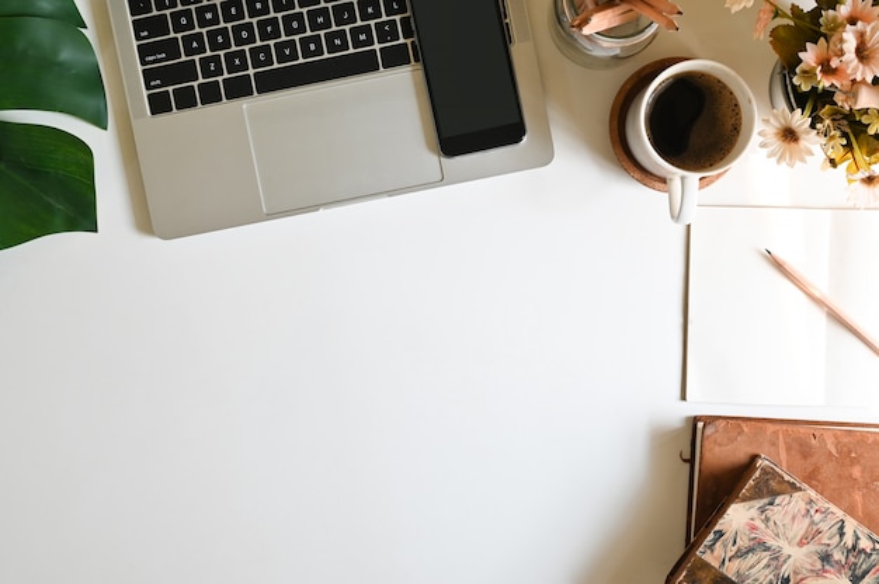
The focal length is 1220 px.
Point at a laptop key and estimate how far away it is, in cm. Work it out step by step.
Position in the image: (316, 70)
Endpoints: (256, 83), (378, 59)
Size in pixels = sqrt((378 - 256)^2 + (83 - 59)^2) = 124 px
Real size ≈ 9.1 cm
Distance = focal length * real size / size in pixels = 1220 * 9.1 / 124 = 89.5 cm
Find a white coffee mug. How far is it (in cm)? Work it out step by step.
Position in the image: (690, 128)
Endpoints: (671, 219), (716, 62)
Size in pixels = sqrt((716 - 671)^2 + (219 - 62)^2) = 163 px
Real size ≈ 11.8 cm
Distance = focal length * real size / size in pixels = 1220 * 11.8 / 163 = 88.3 cm
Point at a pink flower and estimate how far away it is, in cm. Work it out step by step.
Position in the image: (788, 136)
Endpoints: (765, 118), (810, 155)
Size in pixels = sqrt((810 - 765)^2 + (155 - 118)^2) = 58 px
Real size ≈ 4.0 cm
Distance = focal length * real size / size in pixels = 1220 * 4.0 / 58 = 84.1 cm
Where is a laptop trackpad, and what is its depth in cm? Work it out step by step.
Position in the image: (343, 142)
Endpoints: (254, 160), (431, 125)
Size in pixels = sqrt((431 - 254)^2 + (160 - 125)^2) = 180 px
Real size ≈ 13.3 cm
Distance = focal length * real size / size in pixels = 1220 * 13.3 / 180 = 90.1 cm
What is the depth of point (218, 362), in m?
0.930
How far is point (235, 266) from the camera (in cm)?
92.5
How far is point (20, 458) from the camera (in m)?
0.935
